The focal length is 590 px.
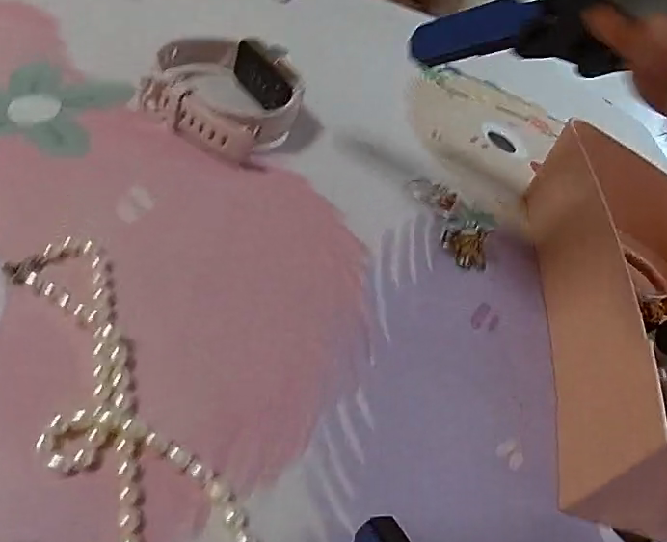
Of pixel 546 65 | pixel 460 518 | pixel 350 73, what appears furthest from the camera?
pixel 546 65

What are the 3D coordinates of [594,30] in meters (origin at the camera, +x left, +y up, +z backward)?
(-0.098, 0.087, -0.186)

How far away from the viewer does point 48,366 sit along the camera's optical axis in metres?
0.14

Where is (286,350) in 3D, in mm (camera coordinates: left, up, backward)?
(14, -23, -174)

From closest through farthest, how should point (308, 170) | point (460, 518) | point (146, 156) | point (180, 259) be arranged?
1. point (460, 518)
2. point (180, 259)
3. point (146, 156)
4. point (308, 170)

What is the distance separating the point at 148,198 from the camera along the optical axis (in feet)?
0.64

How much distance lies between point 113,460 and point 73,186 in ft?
0.33

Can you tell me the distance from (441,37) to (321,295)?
0.372 ft

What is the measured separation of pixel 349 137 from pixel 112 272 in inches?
5.25

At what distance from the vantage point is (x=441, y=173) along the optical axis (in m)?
0.27

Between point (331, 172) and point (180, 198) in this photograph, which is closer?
point (180, 198)

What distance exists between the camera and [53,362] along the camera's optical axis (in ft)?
0.47

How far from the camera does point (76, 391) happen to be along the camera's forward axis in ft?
0.46

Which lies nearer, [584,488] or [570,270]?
[584,488]

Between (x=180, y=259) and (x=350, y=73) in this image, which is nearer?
(x=180, y=259)

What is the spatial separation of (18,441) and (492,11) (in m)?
0.21

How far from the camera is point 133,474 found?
0.434 ft

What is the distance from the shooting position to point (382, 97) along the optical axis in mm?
301

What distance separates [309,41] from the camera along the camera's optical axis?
32.1 cm

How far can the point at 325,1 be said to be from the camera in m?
0.38

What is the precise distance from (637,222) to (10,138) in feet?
1.01

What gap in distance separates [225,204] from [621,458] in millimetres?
154

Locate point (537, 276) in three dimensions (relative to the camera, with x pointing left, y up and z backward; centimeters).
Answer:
(-8.9, 0.1, -24.8)
